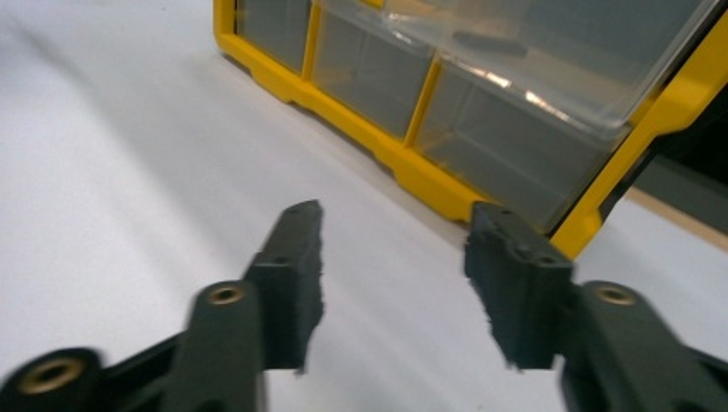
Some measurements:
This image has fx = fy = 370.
Question: How far is the surface at 519,308 from where the picture was taken? (Unit: m)
Answer: 0.075 meters

Question: Given the surface at 474,315 and the surface at 105,333, return the one farther from the camera.
Answer: the surface at 474,315

Question: Say the depth of the surface at 117,354. (Unit: m)
Answer: 0.148 meters

Question: depth of the surface at 663,198 relative to the surface at 88,62, how much more
(Unit: m)
Answer: 1.071 meters

Question: What's the range from the camera to the surface at 232,141? (Unit: m)
Answer: 0.282 meters

Question: Not the pixel distance, the real one: how far is the surface at 88,62 from the surface at 232,141? (Unit: m)
Answer: 0.164 meters

